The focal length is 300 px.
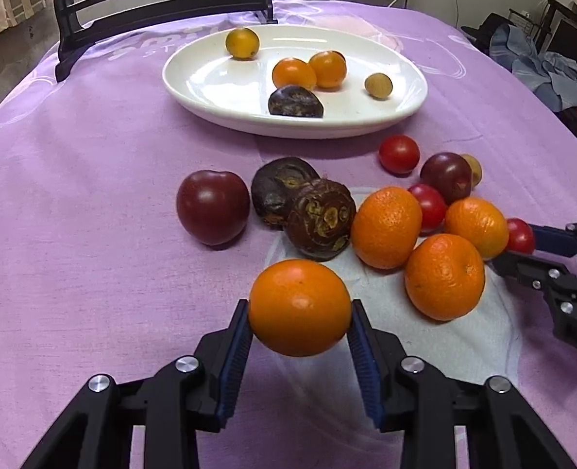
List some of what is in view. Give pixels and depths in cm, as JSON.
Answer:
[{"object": "white oval ceramic plate", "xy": [205, 85], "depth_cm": 26.1}, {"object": "smooth round orange citrus fruit", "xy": [300, 307], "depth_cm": 9.7}]

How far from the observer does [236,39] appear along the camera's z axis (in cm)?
27.9

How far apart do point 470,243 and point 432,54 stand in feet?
1.261

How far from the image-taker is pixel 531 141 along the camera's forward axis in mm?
263

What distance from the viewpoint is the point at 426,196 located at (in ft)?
0.544

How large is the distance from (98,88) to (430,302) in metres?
0.385

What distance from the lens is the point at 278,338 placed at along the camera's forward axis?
0.099 meters

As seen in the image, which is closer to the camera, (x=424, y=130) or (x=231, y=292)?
(x=231, y=292)

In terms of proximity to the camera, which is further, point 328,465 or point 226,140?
point 226,140

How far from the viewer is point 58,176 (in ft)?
0.634

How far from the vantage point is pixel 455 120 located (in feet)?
0.871

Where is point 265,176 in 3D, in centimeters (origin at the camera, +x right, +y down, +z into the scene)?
(-1.4, -3.4, 17.2)

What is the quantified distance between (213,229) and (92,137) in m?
0.180

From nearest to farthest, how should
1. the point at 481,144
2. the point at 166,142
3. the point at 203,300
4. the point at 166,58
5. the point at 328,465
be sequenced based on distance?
the point at 328,465 → the point at 203,300 → the point at 166,142 → the point at 481,144 → the point at 166,58

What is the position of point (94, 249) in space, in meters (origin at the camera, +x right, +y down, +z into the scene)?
(-0.123, 0.009, 0.160)

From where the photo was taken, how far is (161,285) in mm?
152

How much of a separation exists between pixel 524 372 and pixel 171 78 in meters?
0.349

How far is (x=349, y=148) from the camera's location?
222mm
